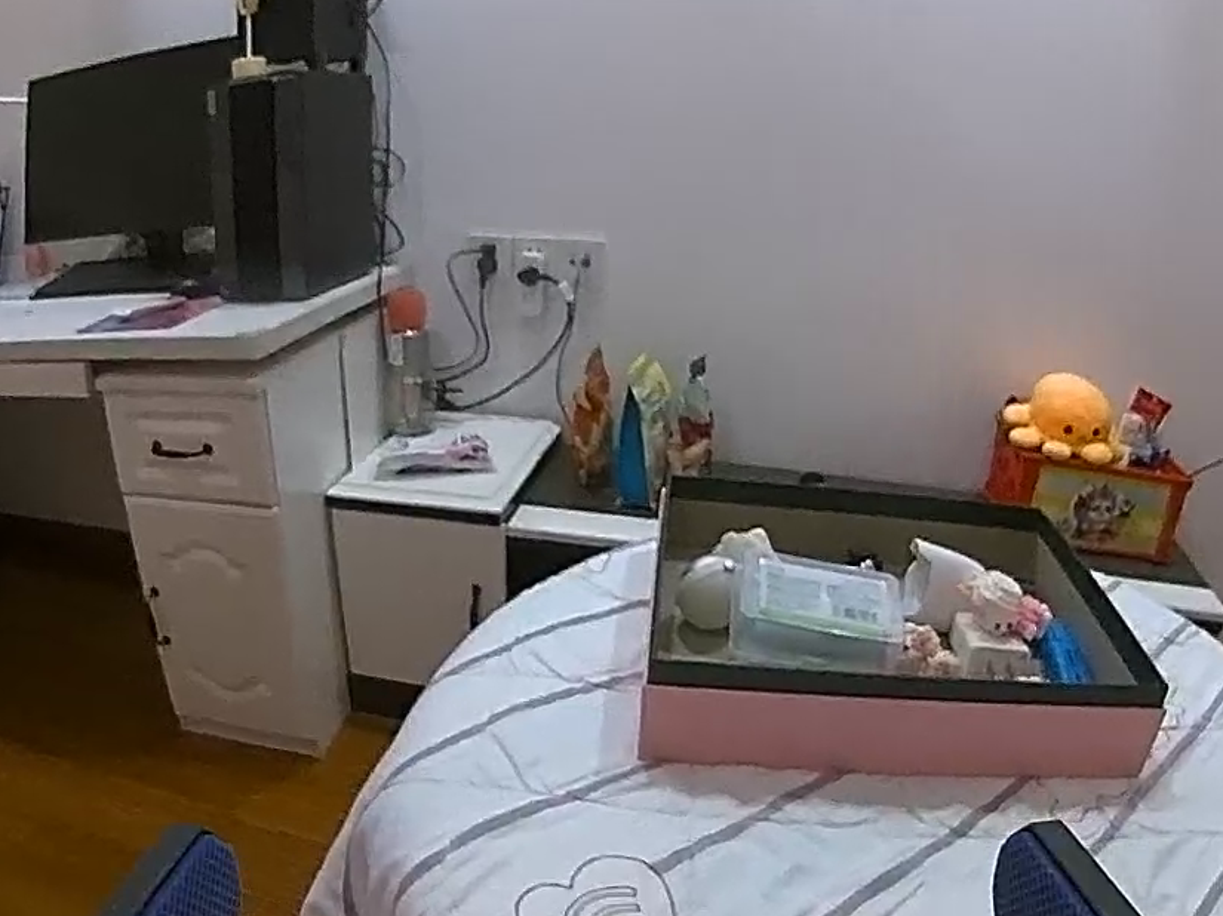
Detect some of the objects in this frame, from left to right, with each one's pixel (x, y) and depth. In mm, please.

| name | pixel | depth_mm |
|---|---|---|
| black computer monitor | [120, 147] | 1433 |
| black speaker | [295, 215] | 1303 |
| pink box | [698, 707] | 442 |
| clear plastic container | [787, 609] | 460 |
| white plush toy | [996, 602] | 503 |
| orange octopus plush | [1065, 417] | 1337 |

